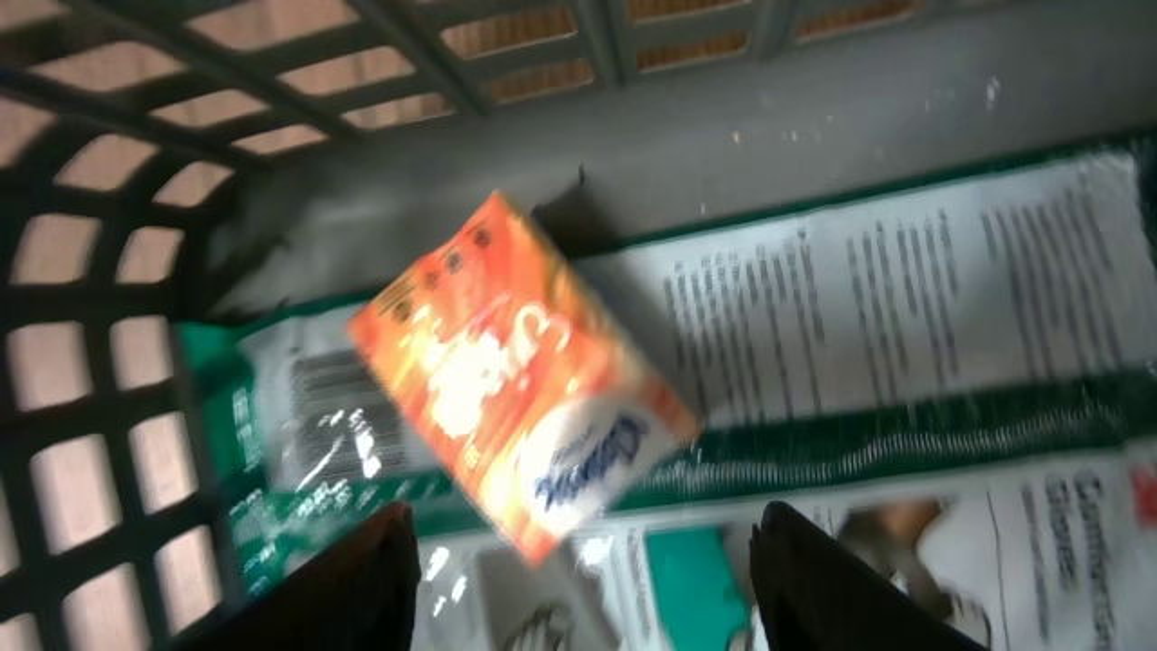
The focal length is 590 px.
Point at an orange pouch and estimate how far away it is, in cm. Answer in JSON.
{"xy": [539, 405], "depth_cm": 13.1}
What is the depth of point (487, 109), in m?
0.149
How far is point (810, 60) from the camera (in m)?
0.143
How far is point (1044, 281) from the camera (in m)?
0.141
